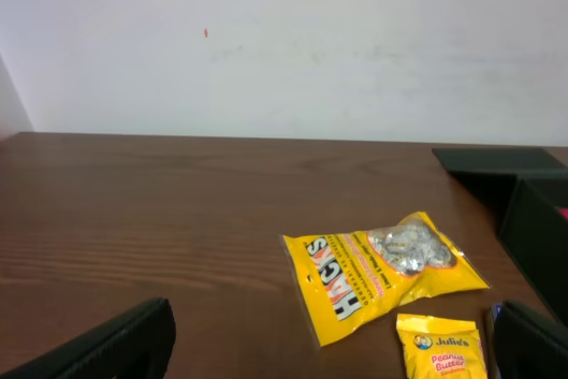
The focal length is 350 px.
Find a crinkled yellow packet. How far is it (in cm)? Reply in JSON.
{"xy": [441, 343], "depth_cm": 25.3}
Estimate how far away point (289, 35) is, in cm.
54.8
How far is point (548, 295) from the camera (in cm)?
31.2
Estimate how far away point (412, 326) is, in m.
0.27
